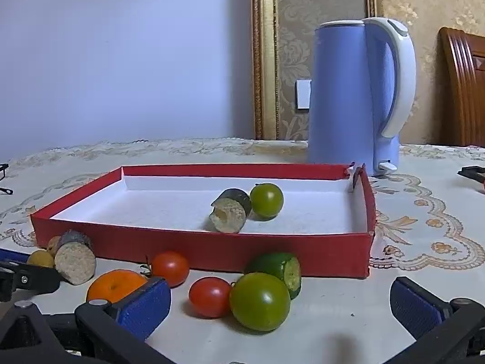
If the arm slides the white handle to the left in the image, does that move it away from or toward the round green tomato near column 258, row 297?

toward

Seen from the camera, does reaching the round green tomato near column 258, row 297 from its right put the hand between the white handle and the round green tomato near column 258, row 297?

yes

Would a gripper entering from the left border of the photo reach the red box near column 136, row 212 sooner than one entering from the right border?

yes

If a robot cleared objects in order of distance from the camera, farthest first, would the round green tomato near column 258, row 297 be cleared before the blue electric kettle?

no

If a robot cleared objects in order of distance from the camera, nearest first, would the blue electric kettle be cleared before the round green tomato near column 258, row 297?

no

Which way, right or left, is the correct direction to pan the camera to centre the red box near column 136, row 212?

left

